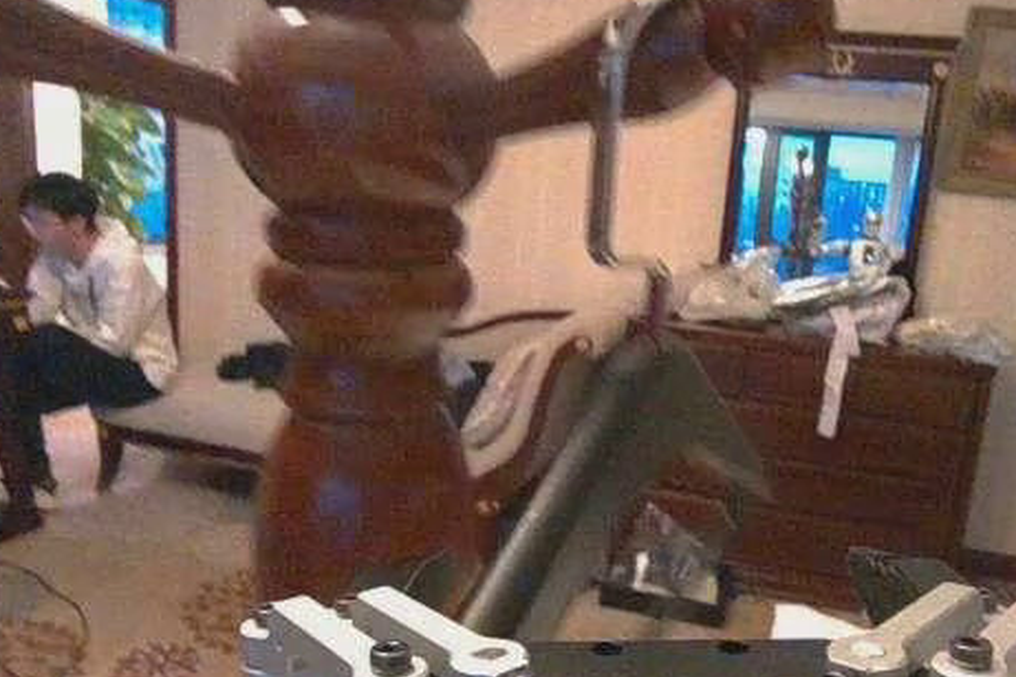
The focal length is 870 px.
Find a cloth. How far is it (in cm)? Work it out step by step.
Pixel: (109, 298)
Edges: (90, 343), (141, 247)
Size in pixels = √((141 - 90)² + (343 - 247)²) = 109 px
True size ≈ 36.8 cm
Distance = focal length · true size / size in pixels = 870 · 36.8 / 109 = 293.7 cm
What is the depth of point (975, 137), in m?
3.03
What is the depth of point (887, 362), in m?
2.75
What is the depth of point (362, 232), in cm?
27.2
